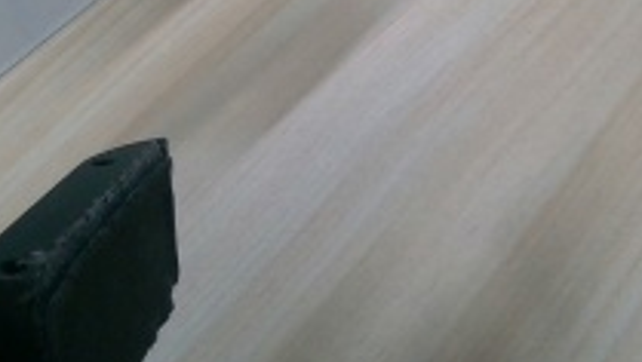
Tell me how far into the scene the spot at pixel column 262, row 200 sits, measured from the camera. 0.153m
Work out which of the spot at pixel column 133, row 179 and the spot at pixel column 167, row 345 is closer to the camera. The spot at pixel column 133, row 179
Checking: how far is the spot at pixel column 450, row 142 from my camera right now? 0.156m
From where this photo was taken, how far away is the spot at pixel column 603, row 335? 0.137m
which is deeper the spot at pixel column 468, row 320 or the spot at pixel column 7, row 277 The spot at pixel column 468, row 320
